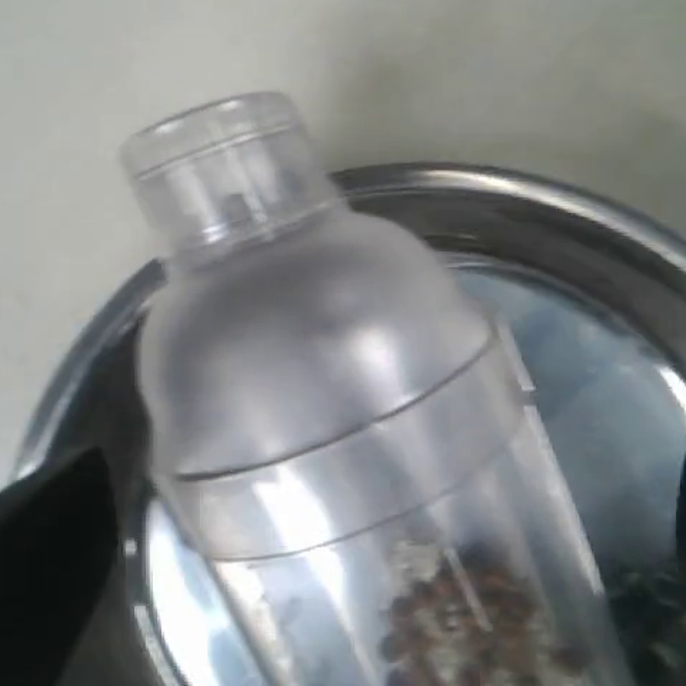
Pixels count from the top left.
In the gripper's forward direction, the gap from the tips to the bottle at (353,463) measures 1 cm.
